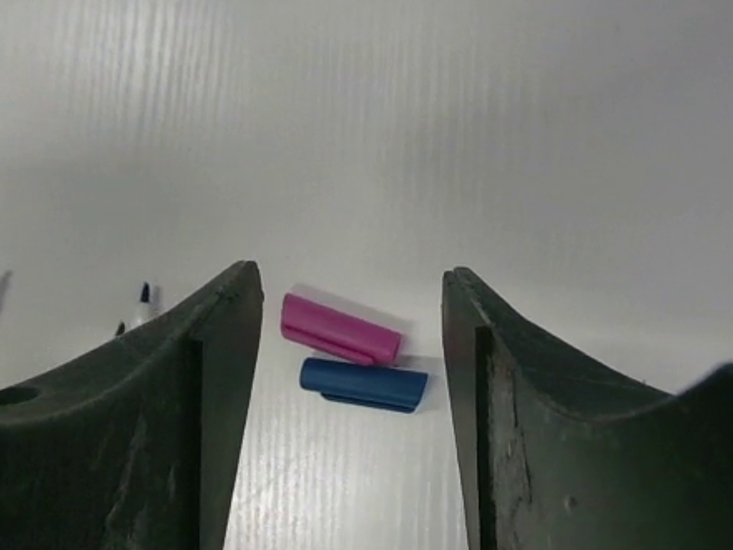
Question: In the robot's view, is the purple cap at x=348, y=336 narrower than 31 mm? True or false?
Answer: true

Question: Where the blue cap at x=373, y=386 currently is, that's where the purple cap at x=348, y=336 should go; what's the move in the camera's left/right, up/down and forward/back directions? Roughly is fine.
Answer: 8 mm right, 16 mm down, 2 mm back

